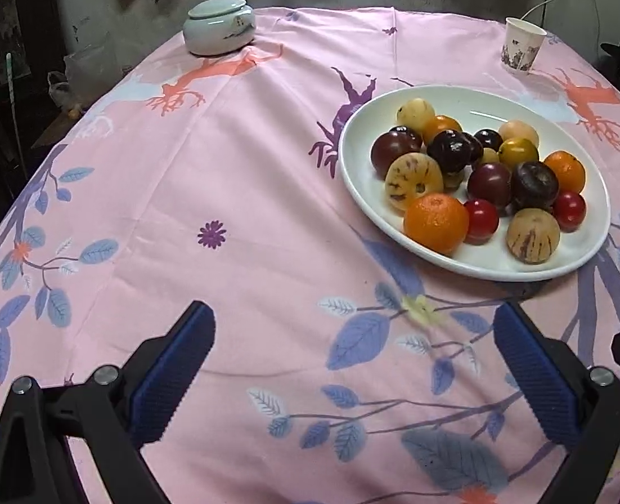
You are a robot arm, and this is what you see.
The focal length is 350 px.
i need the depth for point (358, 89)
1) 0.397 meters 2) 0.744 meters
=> 1
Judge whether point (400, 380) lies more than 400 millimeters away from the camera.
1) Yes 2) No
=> 2
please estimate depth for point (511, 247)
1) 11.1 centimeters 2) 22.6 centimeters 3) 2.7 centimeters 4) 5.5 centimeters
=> 2
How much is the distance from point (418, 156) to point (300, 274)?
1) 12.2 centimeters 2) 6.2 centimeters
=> 1
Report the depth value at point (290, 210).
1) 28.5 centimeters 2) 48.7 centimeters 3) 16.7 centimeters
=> 1
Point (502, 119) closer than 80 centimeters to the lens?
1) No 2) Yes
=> 2
